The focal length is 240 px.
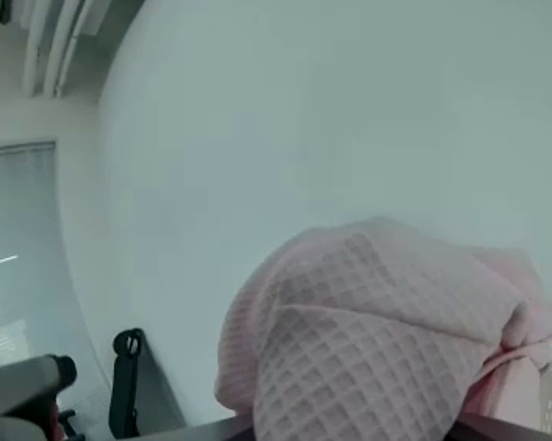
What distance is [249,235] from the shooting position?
1.521 feet

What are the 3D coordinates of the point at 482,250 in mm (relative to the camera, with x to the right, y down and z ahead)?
(223, 22, 194)

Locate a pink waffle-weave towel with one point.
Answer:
[360, 343]

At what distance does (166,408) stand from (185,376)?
77.7cm

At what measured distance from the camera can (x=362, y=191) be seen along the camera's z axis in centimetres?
30.3

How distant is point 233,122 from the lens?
1.578ft

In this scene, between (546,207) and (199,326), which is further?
(199,326)

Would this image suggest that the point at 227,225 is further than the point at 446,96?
Yes

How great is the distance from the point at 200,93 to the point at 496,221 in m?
0.629

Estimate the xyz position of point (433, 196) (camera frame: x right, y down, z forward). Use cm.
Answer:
(17.7, -3.7, 23.7)

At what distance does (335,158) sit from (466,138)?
0.562 ft

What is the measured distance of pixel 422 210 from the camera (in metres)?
0.247

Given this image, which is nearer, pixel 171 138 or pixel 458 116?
pixel 458 116

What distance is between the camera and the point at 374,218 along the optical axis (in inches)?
11.46

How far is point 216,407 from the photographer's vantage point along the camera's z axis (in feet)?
2.429

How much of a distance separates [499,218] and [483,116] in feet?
0.389

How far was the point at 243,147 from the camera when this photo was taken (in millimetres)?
463

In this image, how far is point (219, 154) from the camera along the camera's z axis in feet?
1.692
